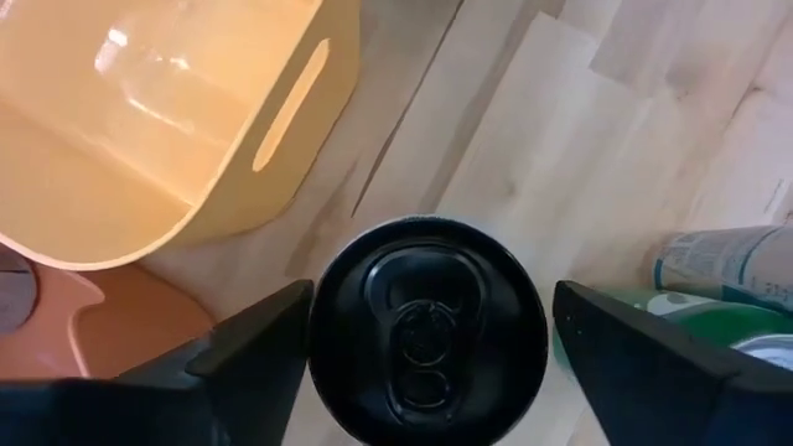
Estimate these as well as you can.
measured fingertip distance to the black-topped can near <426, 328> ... 20 millimetres.
